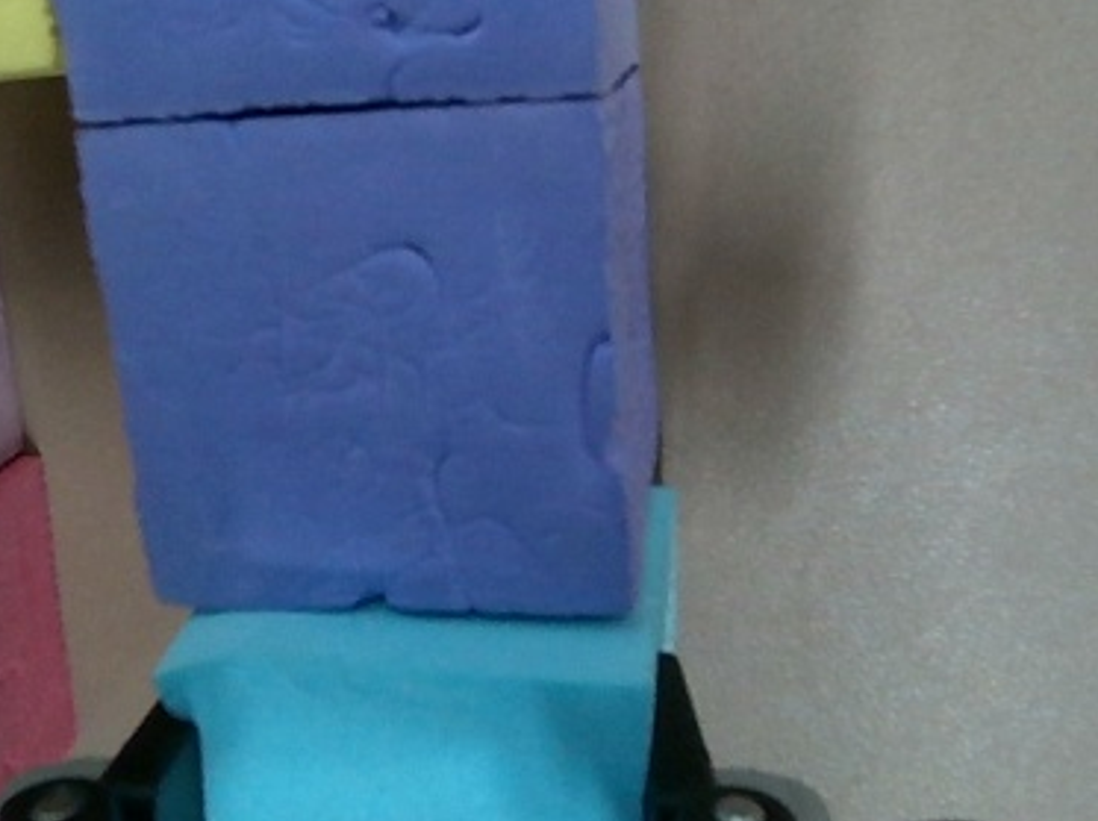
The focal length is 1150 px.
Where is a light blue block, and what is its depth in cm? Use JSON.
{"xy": [422, 781], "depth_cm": 13.5}
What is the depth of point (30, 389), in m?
0.198
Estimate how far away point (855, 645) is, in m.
0.183
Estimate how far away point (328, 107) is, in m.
0.120
